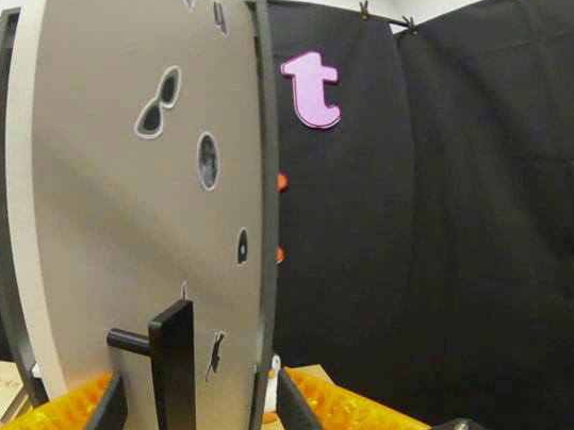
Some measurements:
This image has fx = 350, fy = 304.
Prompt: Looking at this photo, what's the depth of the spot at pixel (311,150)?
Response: 926 mm.

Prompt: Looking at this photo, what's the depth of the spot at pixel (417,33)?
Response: 984 mm.

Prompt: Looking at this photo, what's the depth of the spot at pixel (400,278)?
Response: 1029 mm.

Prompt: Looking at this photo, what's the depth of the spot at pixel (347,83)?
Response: 950 mm.

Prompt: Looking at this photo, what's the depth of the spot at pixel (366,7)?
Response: 1003 mm.

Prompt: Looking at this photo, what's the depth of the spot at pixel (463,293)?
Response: 947 mm.

